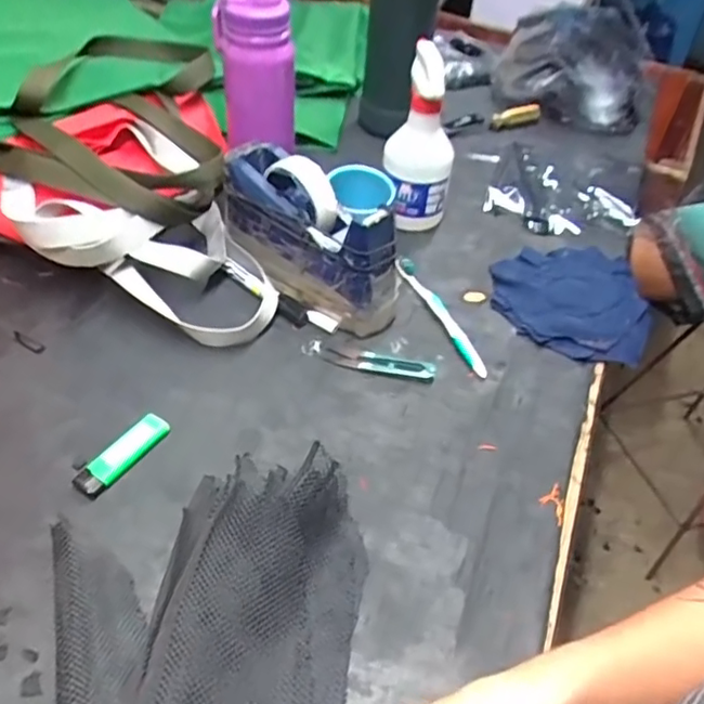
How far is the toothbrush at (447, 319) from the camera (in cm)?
64.1
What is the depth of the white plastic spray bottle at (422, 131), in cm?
71.2
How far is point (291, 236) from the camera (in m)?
0.593
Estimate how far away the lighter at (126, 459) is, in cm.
49.9
